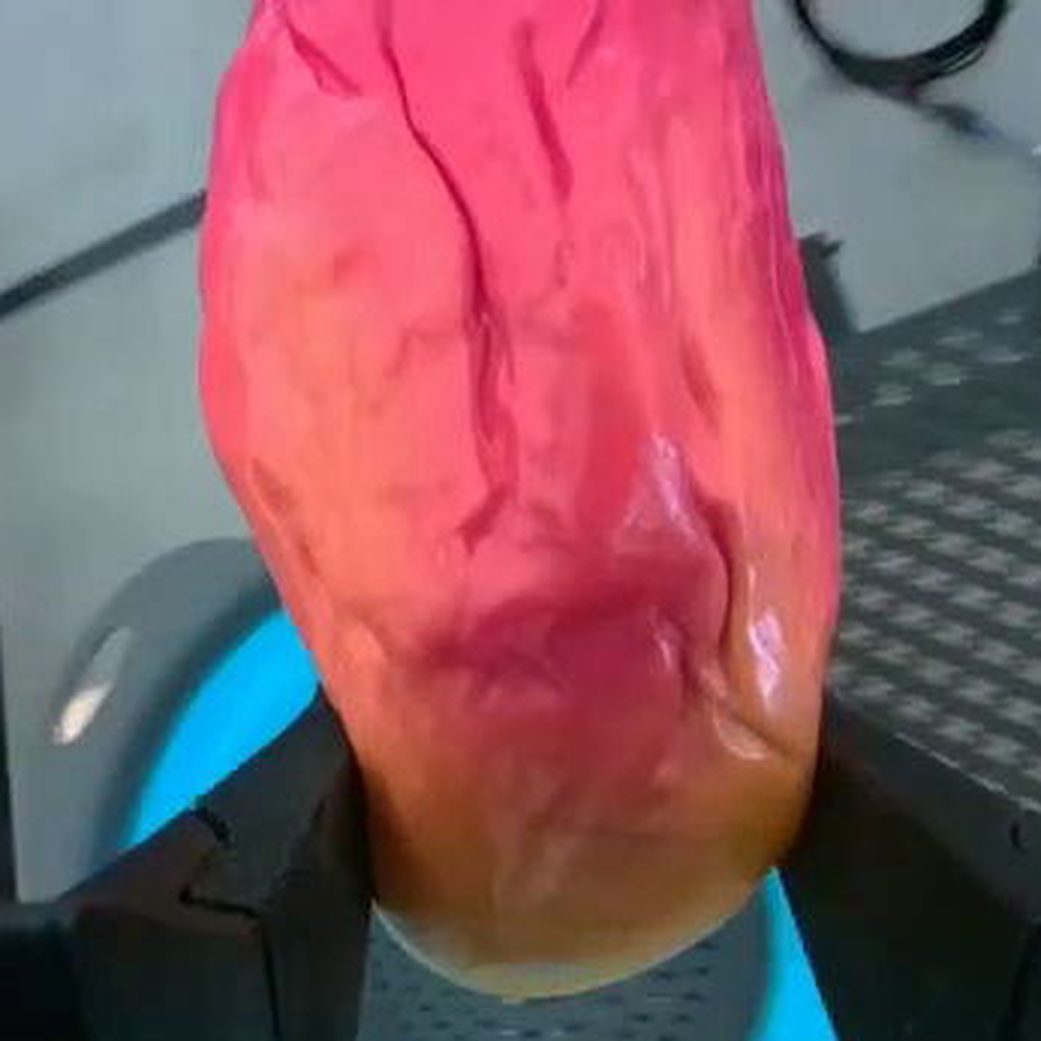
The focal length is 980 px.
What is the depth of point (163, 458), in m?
1.535
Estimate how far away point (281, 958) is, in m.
0.062
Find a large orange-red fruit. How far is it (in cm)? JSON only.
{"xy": [522, 410], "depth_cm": 7.8}
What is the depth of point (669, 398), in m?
0.078
